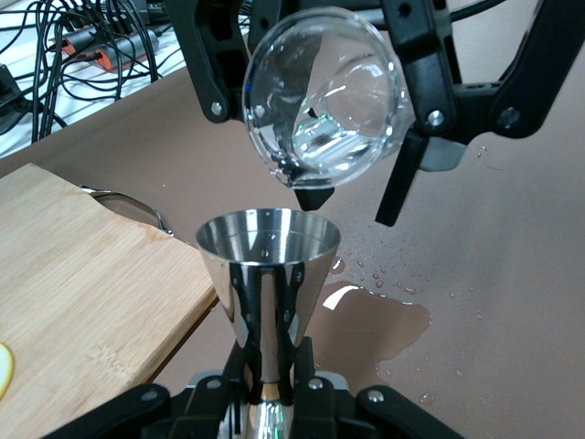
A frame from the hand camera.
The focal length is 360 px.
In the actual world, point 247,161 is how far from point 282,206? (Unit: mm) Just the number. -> 78
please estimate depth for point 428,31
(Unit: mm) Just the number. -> 112
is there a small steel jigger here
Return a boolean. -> True
